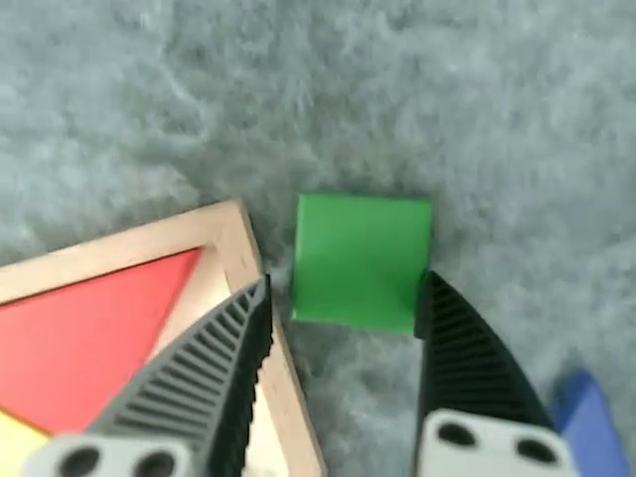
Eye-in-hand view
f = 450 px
From the camera, how far is the tray near (x=238, y=234), in m? Leave out the unit.
0.119
Say whether the green square near (x=363, y=260) is located less than 0.05m from the camera that shot this.
no
Pixel (x=94, y=226) closer than 0.2m to the lens?
yes
At what distance from the camera does the fuzzy grey counter near (x=496, y=119) appear, in m? Leave out the unit.
0.121
